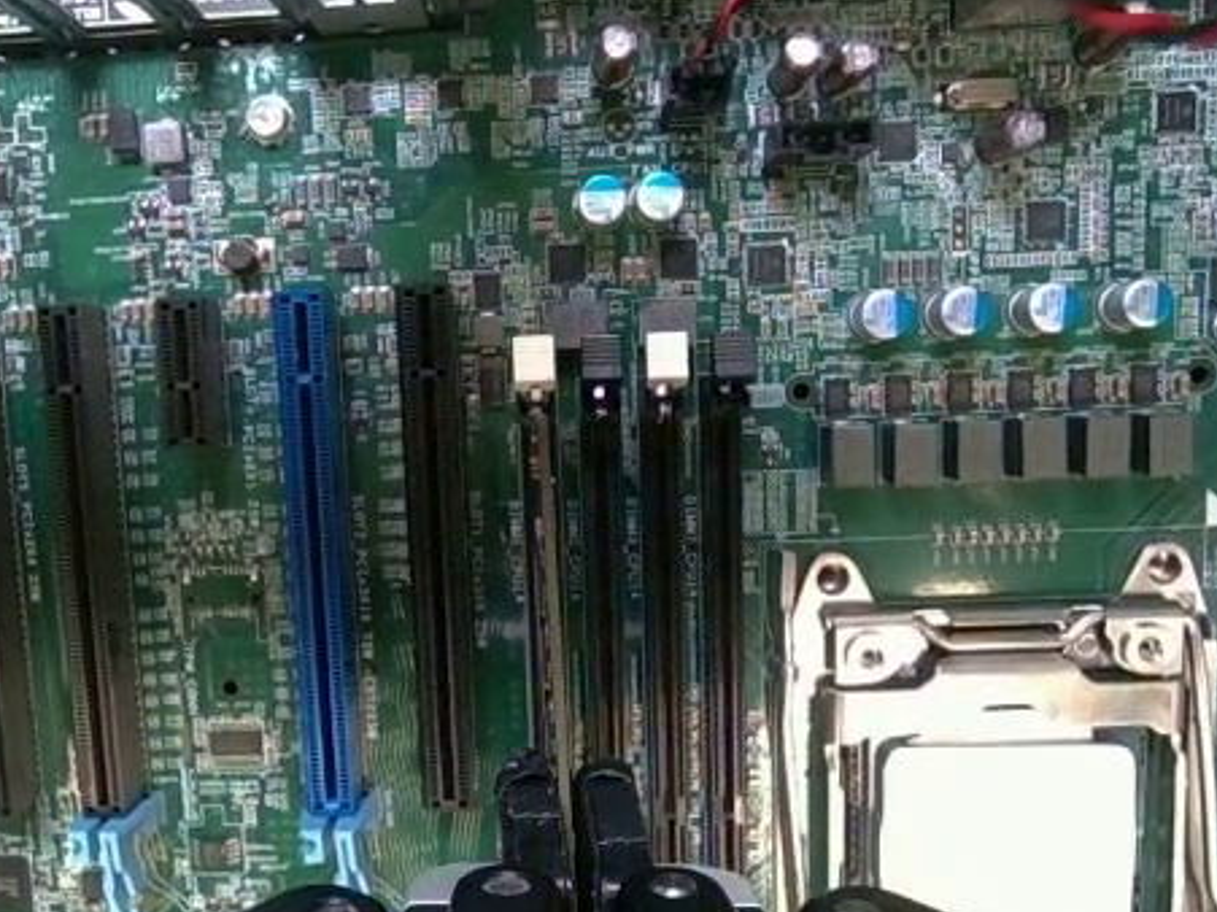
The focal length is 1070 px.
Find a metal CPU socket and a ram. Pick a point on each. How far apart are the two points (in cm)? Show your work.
Metal CPU socket: pixel (994, 773), depth ≈ 17.9 cm
Ram: pixel (559, 600), depth ≈ 18.0 cm
Offset in the image plane ≈ 7.9 cm
Depth offset = 18.0 − 17.9 = 0.1 cm
Straight-line distance = √(offset in the image plane² + depth offset²) = √(7.9² + 0.1²) = 7.9 cm
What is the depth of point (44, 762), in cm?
19.5
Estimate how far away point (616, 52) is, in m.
0.164
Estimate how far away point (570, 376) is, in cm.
17.9
